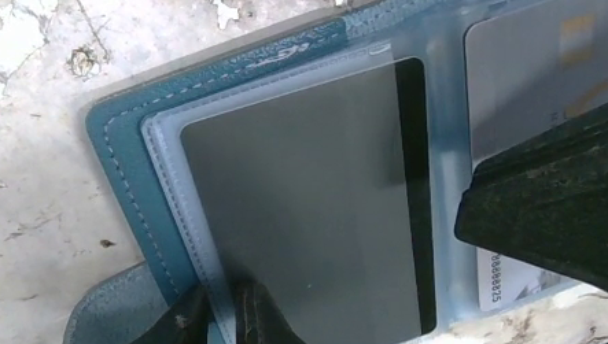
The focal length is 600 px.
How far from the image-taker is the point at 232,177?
13.5cm

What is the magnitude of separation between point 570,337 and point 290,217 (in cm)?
13.1

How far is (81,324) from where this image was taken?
14.0 cm

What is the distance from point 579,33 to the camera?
0.485 ft

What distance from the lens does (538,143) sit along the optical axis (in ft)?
0.389

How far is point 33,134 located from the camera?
4.71 inches

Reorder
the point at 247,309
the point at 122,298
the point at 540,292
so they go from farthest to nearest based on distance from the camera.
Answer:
the point at 540,292 > the point at 122,298 > the point at 247,309

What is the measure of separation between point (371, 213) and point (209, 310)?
0.155ft

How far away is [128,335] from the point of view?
0.474ft

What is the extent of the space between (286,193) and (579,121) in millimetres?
62

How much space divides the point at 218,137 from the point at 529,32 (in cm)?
7.5

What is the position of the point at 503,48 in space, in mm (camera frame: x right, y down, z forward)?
(45, -28, 142)

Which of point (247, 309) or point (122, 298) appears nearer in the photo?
point (247, 309)

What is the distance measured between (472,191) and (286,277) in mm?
52

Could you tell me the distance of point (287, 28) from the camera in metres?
0.130

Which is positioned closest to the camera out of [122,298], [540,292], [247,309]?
[247,309]

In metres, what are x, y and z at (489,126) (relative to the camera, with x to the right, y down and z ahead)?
(0.044, -0.011, 0.149)

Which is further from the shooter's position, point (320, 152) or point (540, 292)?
point (540, 292)

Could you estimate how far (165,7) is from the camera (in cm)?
11.9

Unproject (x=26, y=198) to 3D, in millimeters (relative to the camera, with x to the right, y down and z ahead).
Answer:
(-60, 6, 124)

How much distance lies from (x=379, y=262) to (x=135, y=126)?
0.074m

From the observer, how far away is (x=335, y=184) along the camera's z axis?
0.471ft
